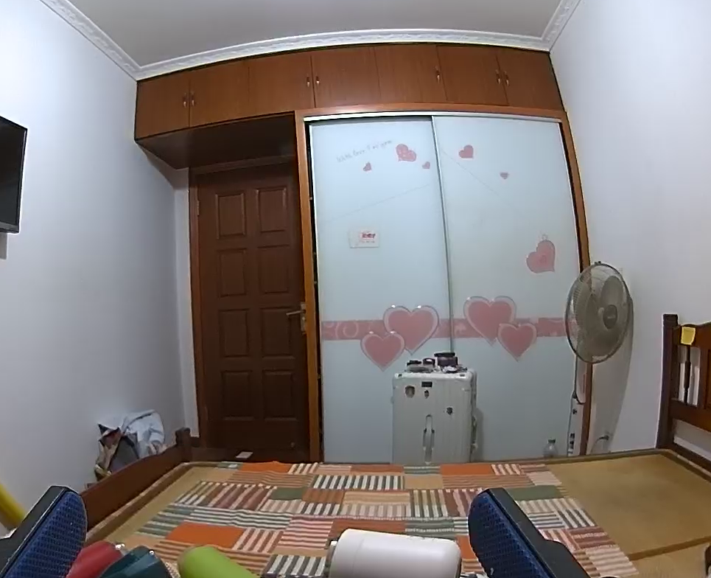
> Say which is more distant from the camera: the surface at (x=79, y=175) or the surface at (x=315, y=115).
the surface at (x=315, y=115)
> am i right that the surface at (x=57, y=77) is further from camera than the surface at (x=188, y=30)
(yes/no)
no
> Is the surface at (x=446, y=278) less than 10 feet out from the lens? (yes/no)
yes
